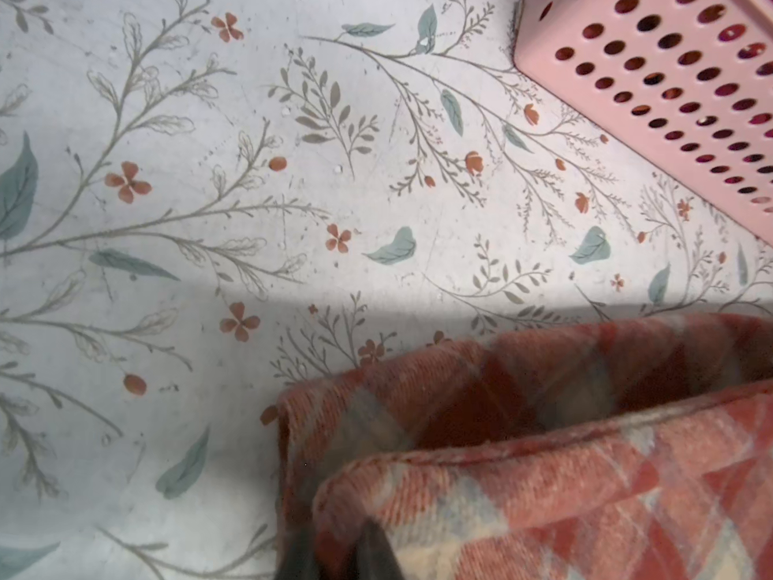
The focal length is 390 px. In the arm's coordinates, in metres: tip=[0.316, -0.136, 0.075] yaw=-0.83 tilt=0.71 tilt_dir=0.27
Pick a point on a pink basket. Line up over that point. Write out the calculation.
Pink basket: at (715, 116)
Going straight down, the gripper lands at: (276, 486)
Gap right in the image ≈ 0.226 m
Gap up in the image ≈ 0.170 m
Image right, in the arm's axes = (cos(yaw), sin(yaw)) = (cos(-0.83), sin(-0.83)) = (0.675, -0.738)
Image up, in the arm's axes = (-sin(yaw), cos(yaw)) = (0.738, 0.675)
Move = gap right · image right + gap up · image up = 0.226 · (0.675, -0.738) + 0.170 · (0.738, 0.675) = (0.278, -0.052) m
Goal = tip + move = (0.316, -0.136) + (0.278, -0.052) = (0.594, -0.188) m
Distance to move = √(0.278² + (-0.052)²) = 0.283 m
Lined up before moving (within 0.02 m)? 0.283 ≥ 0.02, so no
